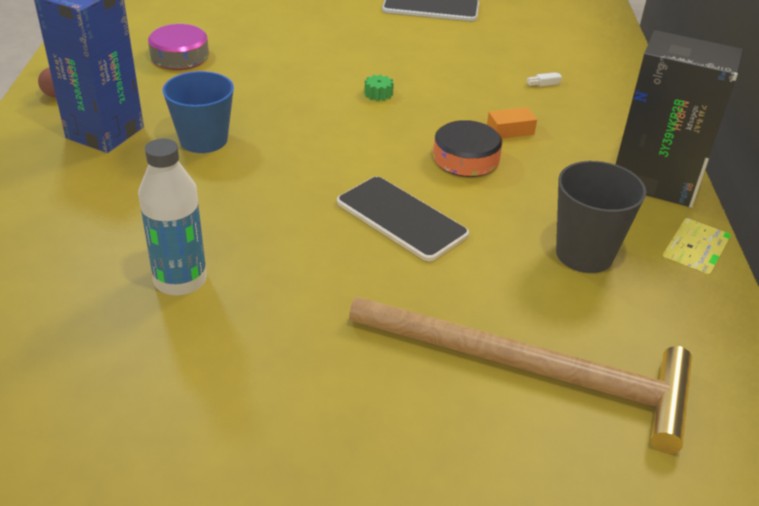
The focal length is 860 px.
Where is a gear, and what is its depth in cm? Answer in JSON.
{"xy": [379, 88], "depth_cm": 118.9}
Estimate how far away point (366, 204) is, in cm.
100.6
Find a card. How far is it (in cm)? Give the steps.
Pixel: (696, 246)
Opposite edges: (674, 236), (719, 254)
Apparent size = sqrt((719 - 674)^2 + (254 - 236)^2) = 48 px
Real size: about 5.3 cm
Distance = focal length * real size / apparent size = 860 * 5.3 / 48 = 95.0 cm
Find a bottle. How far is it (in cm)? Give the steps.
Pixel: (171, 221)
Opposite edges: (142, 220), (199, 213)
Apparent size = sqrt((199 - 142)^2 + (220 - 213)^2) = 57 px
Real size: about 5.4 cm
Distance = focal length * real size / apparent size = 860 * 5.4 / 57 = 81.5 cm
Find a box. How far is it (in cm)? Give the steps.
Pixel: (677, 114)
Opposite edges: (654, 198), (697, 39)
Apparent size = sqrt((697 - 654)^2 + (198 - 39)^2) = 165 px
Real size: about 19.1 cm
Distance = focal length * real size / apparent size = 860 * 19.1 / 165 = 99.6 cm
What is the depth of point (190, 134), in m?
1.064
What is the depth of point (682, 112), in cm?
97.4
